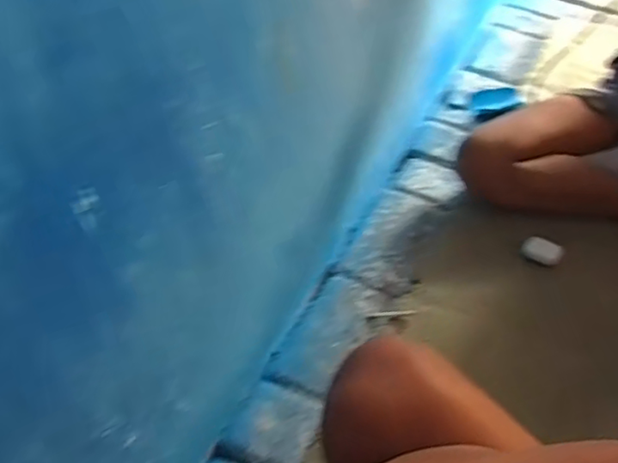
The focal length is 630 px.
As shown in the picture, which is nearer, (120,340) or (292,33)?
(120,340)

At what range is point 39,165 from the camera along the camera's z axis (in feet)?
1.618

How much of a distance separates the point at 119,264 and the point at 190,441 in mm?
296

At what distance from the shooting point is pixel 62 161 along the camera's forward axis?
1.674ft

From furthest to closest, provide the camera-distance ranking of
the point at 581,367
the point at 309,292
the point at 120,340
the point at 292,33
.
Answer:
1. the point at 309,292
2. the point at 581,367
3. the point at 292,33
4. the point at 120,340

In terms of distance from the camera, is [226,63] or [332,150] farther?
[332,150]

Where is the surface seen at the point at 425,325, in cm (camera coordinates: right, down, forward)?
(18.5, 14.8, 95.3)

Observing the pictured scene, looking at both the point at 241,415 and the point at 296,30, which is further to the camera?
the point at 241,415

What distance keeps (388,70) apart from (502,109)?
367 millimetres

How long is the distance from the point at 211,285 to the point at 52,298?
224mm

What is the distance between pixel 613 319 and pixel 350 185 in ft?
1.577

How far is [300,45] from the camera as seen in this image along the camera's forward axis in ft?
2.442

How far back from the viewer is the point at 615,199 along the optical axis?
1.036 meters

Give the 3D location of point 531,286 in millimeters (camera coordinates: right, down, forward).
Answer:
(375, 92, 1000)

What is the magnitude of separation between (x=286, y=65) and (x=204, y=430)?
46.6 cm

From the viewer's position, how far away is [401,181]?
1192 mm

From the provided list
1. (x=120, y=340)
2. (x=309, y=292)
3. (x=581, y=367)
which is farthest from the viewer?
(x=309, y=292)

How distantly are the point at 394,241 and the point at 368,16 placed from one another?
372 millimetres

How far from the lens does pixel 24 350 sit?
53.7 cm

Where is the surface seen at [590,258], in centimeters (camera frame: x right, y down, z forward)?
(47.6, 4.6, 99.2)

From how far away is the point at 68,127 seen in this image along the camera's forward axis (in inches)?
19.80

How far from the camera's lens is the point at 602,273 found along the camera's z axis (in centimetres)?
97.2

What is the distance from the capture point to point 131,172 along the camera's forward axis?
57.9 centimetres
